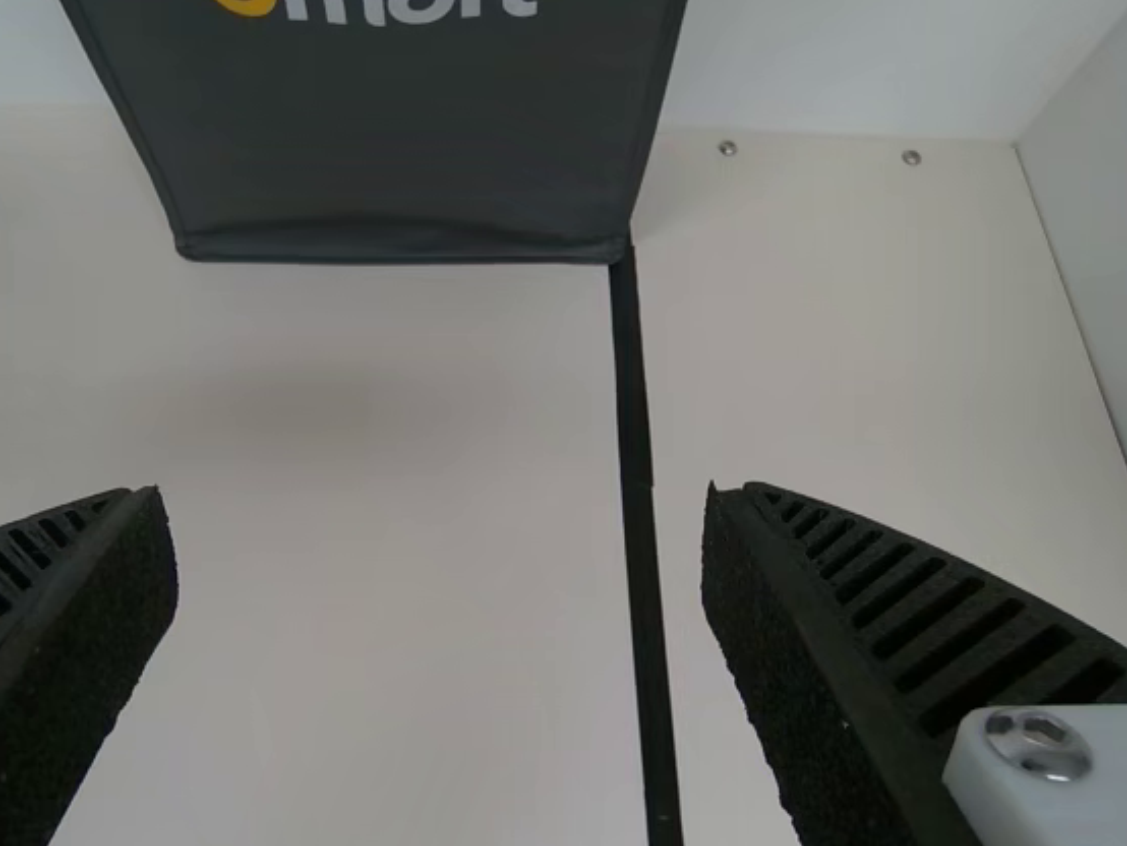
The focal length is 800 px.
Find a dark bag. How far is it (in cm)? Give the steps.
Location: (316, 112)
Opposite edges: (121, 115), (656, 115)
Span in the image = 656 - 121 = 535 px
Physical span: about 28.9 cm
Distance from the camera = focal length * physical span / span in the image = 800 * 28.9 / 535 = 43.2 cm
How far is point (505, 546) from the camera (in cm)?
45.2
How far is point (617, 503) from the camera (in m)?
0.47
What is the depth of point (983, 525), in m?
0.47
